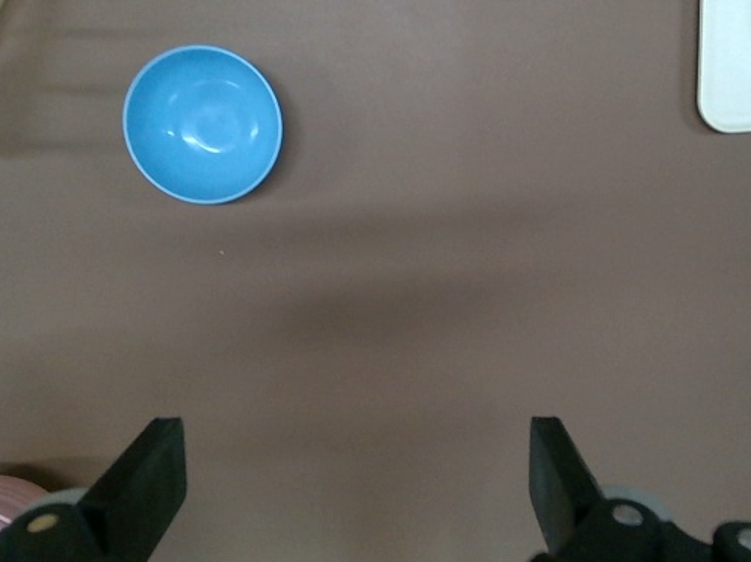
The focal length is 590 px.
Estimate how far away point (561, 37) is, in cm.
54.9
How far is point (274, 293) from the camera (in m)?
0.578
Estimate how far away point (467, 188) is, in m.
0.570
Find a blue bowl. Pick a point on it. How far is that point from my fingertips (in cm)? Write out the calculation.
Where the fingertips would meet: at (359, 430), depth ≈ 16.4 cm
Blue bowl: at (201, 112), depth ≈ 53.1 cm
Forward = object depth - fingertip depth = 53.1 - 16.4 = 36.7 cm
Right of the fingertips ≈ -16.7 cm
Down from the fingertips ≈ -15.0 cm
Straight-line distance = sqrt(forward^2 + right^2 + down^2) = sqrt(36.7^2 + (-16.7)^2 + (-15.0)^2) = 43.0 cm
